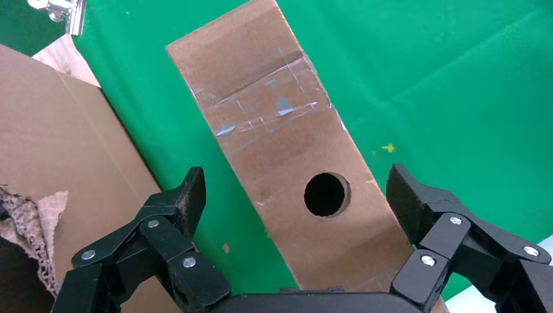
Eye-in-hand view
Question: The spot at (120, 158) is how far from the camera?
A. 25.7 inches
B. 12.1 inches
Answer: B. 12.1 inches

Question: depth of the spot at (408, 134)
A. 14.6 inches
B. 9.4 inches
Answer: A. 14.6 inches

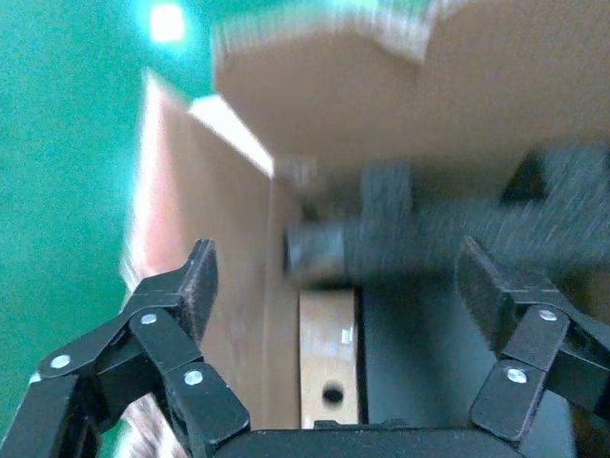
Question: The spot at (607, 345) is how far from the camera?
A. 7.1 inches
B. 2.1 inches
C. 12.9 inches
D. 3.9 inches
Answer: D. 3.9 inches

Question: depth of the spot at (528, 233)
A. 9.3 inches
B. 18.0 inches
C. 2.5 inches
D. 4.8 inches
Answer: A. 9.3 inches

